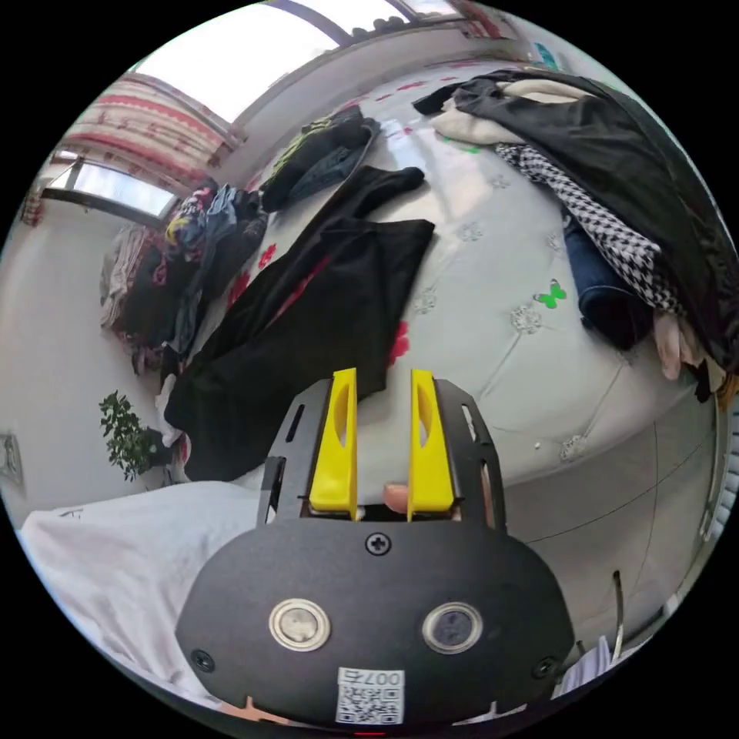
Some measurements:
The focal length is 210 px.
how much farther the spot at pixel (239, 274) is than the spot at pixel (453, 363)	36.5 cm
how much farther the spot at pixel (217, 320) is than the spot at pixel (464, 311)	40.2 cm
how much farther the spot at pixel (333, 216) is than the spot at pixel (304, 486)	27.6 cm
